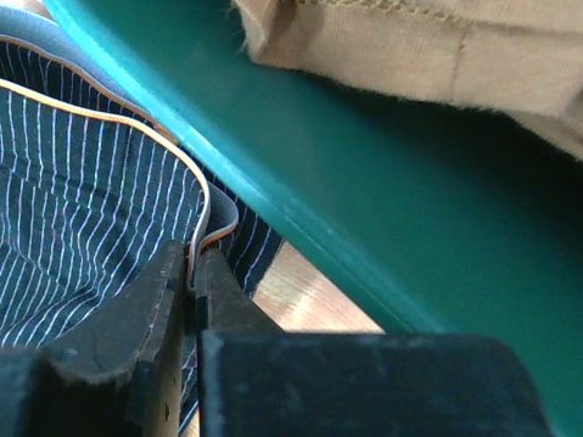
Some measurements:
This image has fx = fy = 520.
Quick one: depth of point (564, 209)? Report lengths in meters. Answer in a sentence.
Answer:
Point (564, 209) has a depth from the camera of 0.096 m.
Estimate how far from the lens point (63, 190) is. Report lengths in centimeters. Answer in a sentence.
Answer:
Point (63, 190) sits 18.8 cm from the camera.
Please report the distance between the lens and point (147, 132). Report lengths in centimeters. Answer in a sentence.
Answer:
From the viewpoint of this photo, point (147, 132) is 16.3 cm away.
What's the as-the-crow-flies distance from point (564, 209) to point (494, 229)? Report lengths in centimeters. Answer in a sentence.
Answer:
A string stretched from point (564, 209) to point (494, 229) would measure 2.3 cm.
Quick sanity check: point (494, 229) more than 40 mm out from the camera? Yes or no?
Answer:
Yes.
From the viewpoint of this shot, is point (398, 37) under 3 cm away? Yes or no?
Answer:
No.
